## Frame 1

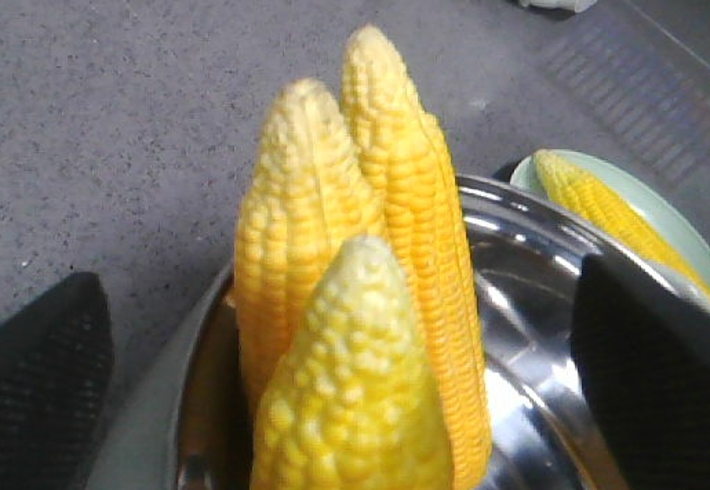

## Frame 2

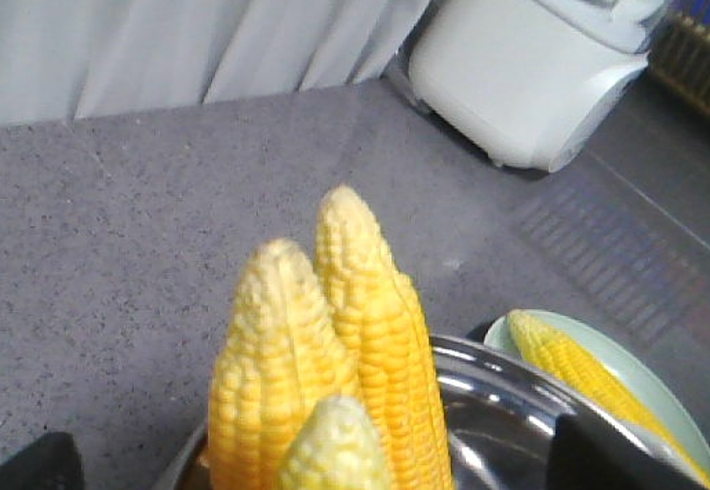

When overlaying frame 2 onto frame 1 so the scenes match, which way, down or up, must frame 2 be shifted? up
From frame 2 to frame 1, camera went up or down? down
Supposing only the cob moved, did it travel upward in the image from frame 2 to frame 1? yes
